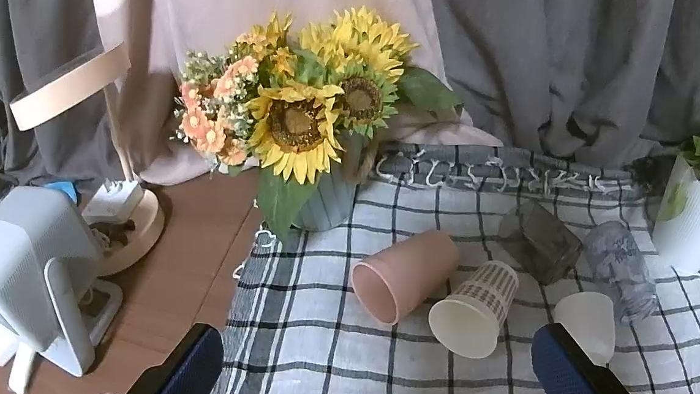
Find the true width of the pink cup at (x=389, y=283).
6.4 centimetres
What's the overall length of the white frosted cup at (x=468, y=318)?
10.0 centimetres
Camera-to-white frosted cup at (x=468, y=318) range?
33.5 centimetres
